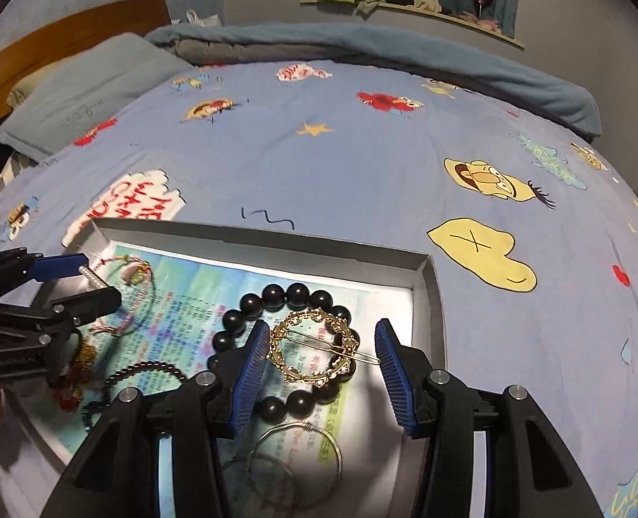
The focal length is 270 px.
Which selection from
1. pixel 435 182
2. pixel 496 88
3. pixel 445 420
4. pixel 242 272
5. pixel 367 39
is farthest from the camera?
pixel 367 39

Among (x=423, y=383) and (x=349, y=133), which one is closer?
(x=423, y=383)

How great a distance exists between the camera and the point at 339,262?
0.166 metres

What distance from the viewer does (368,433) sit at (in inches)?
4.57

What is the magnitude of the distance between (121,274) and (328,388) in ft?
0.624

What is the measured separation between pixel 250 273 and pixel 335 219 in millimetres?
84

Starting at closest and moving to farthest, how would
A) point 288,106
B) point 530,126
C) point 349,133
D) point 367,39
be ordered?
1. point 349,133
2. point 288,106
3. point 530,126
4. point 367,39

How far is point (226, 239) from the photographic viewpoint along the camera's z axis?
0.174 meters

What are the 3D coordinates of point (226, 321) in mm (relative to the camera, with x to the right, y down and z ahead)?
(-55, 37, 151)

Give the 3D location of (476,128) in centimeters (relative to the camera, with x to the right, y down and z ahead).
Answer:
(28.3, -23.6, 38.6)

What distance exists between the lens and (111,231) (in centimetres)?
19.7

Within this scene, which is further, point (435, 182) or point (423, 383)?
point (435, 182)

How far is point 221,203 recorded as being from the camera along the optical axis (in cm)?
24.1

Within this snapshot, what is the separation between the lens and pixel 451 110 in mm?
444

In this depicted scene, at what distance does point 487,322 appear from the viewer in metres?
0.153

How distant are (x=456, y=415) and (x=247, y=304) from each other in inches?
5.08

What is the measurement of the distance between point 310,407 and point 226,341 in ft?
0.196

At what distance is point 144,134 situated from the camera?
381mm

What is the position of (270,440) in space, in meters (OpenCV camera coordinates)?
(-0.025, 0.094, 0.116)

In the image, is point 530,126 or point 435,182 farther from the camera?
point 530,126

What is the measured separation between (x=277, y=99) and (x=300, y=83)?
129mm

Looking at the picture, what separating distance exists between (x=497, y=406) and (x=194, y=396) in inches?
3.62

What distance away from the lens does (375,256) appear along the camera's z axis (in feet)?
0.516
